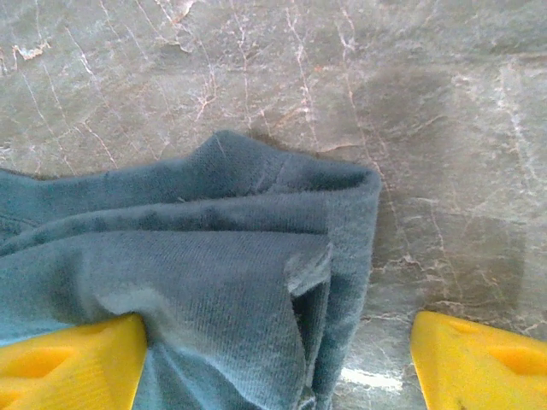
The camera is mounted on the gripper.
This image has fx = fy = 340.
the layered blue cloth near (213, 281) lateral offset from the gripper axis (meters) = 0.015 left
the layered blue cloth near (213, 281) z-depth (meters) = 0.075
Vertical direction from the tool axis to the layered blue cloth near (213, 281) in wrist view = up
